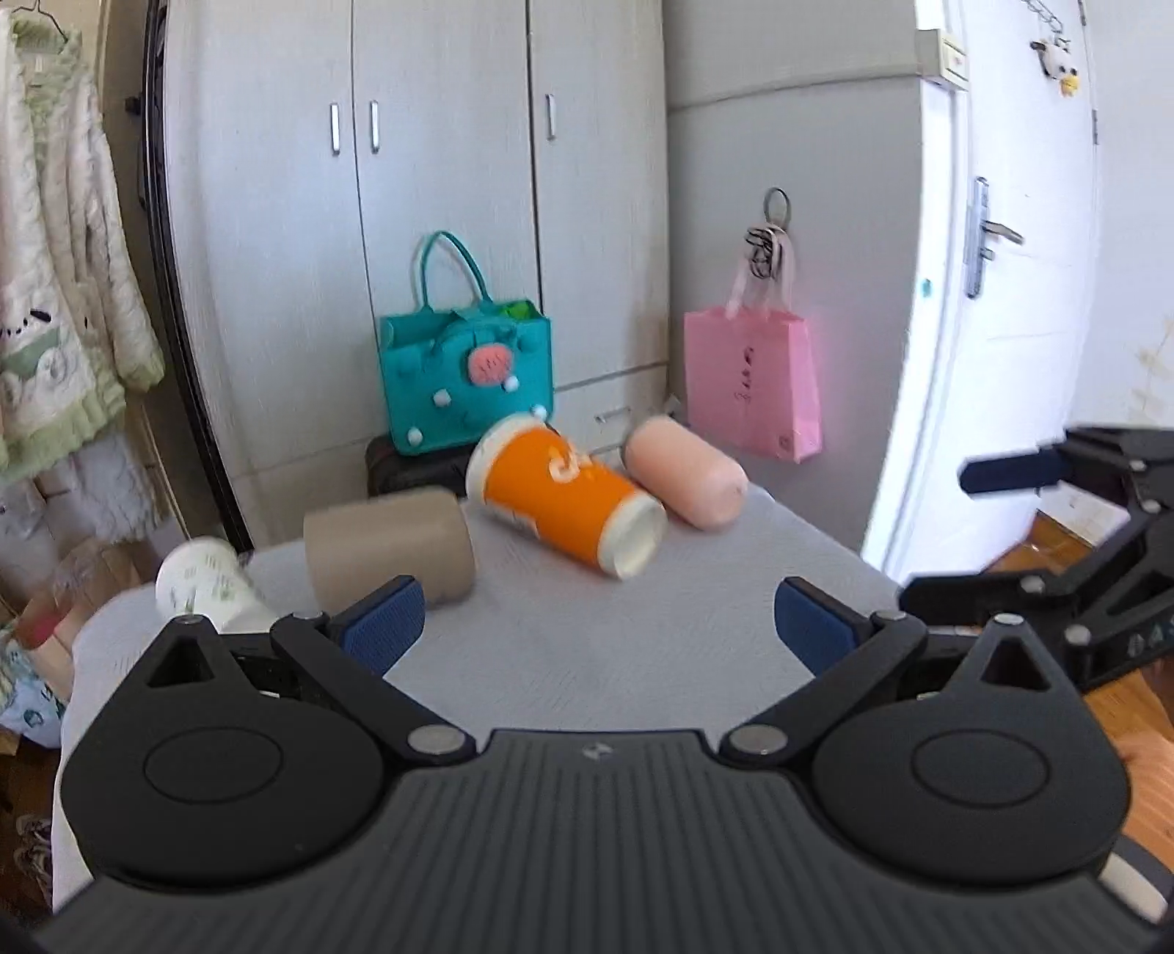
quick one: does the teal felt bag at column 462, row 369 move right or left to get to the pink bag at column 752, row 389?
right

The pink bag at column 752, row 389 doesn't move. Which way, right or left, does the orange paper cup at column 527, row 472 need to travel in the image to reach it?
right

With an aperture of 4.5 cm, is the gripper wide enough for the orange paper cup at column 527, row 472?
no

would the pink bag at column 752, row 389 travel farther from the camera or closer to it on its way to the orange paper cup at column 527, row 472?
closer

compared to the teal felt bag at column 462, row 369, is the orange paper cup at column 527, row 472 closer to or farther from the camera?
closer

